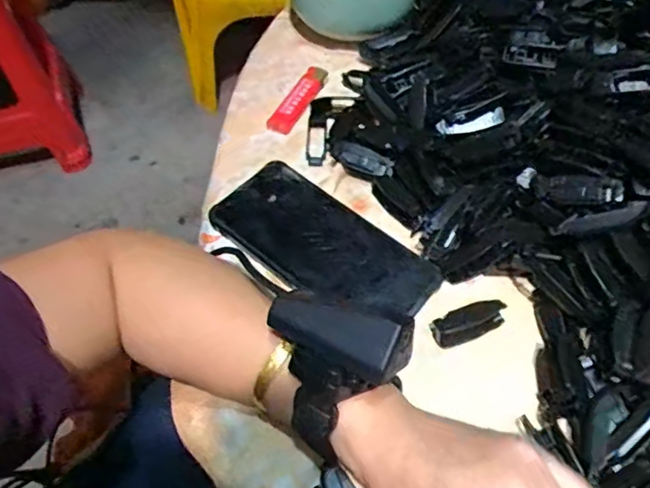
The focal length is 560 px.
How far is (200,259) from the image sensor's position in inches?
14.13

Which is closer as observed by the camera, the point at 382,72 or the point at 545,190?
the point at 545,190

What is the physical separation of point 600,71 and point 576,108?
0.030 metres

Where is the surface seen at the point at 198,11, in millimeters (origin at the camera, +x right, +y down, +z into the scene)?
(-323, -592, 1417)

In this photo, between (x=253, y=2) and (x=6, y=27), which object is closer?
(x=6, y=27)

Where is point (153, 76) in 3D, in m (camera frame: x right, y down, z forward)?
(-0.497, -0.485, 1.613)

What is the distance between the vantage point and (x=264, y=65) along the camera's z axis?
0.527 metres

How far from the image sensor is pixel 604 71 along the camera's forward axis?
376mm

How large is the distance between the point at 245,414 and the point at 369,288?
0.371 ft

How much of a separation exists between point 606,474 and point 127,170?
148.5 centimetres

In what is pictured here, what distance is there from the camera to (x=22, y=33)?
1263 mm

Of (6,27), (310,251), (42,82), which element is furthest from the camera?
(42,82)

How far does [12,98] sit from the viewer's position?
1333mm

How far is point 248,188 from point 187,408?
165 millimetres

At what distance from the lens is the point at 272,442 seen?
1.068ft

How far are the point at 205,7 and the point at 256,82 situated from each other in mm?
1021

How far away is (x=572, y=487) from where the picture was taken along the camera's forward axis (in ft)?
0.834

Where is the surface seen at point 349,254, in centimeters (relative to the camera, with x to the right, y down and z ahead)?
(1.7, 0.7, 39.3)

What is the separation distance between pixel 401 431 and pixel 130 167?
1.451 meters

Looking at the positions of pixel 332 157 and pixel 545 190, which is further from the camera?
pixel 332 157

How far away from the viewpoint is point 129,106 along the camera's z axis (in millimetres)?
1603

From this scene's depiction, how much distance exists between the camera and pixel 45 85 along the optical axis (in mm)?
1336

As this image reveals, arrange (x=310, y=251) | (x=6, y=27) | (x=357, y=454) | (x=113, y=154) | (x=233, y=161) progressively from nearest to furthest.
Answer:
(x=357, y=454), (x=310, y=251), (x=233, y=161), (x=6, y=27), (x=113, y=154)
